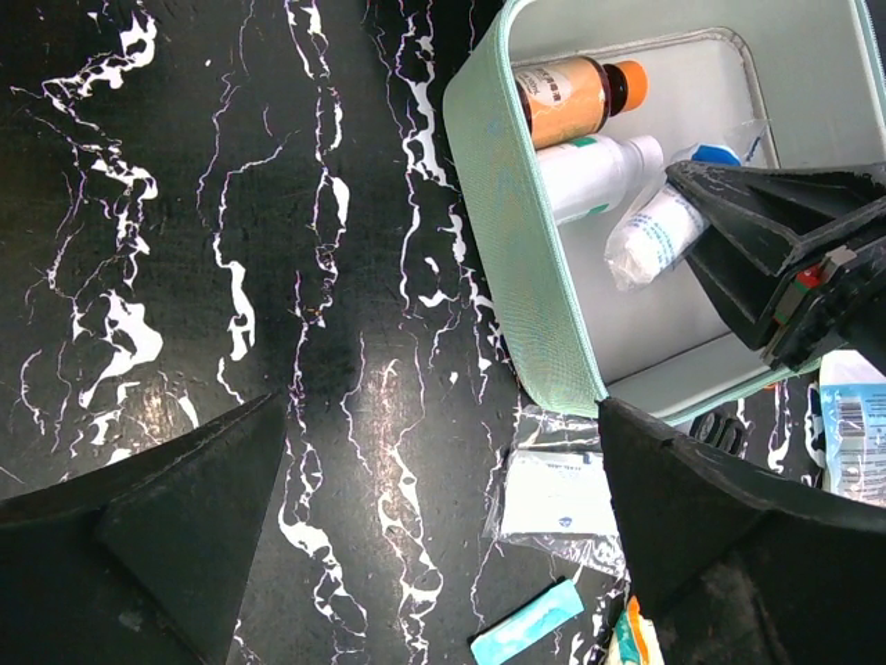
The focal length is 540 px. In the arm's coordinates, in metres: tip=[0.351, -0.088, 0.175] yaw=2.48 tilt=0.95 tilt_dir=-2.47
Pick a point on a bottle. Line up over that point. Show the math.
Bottle: pixel (571, 96)
Spot straight below the gripper: (348, 384)
Gap right in the image ~ 0.109 m
Gap up in the image ~ 0.158 m
Image right, in the arm's axes = (cos(yaw), sin(yaw)) = (cos(2.48), sin(2.48)) = (-0.789, 0.614)
Image up, in the arm's axes = (-sin(yaw), cos(yaw)) = (-0.614, -0.789)
Move = gap right * image right + gap up * image up = 0.109 * (-0.789, 0.614) + 0.158 * (-0.614, -0.789) = (-0.183, -0.058) m
New position = tip + move = (0.351, -0.088) + (-0.183, -0.058) = (0.168, -0.146) m
Length of the move = sqrt((-0.183)**2 + (-0.058)**2) = 0.192 m
Already lined up (within 0.02 m)? 0.192 >= 0.02, so no
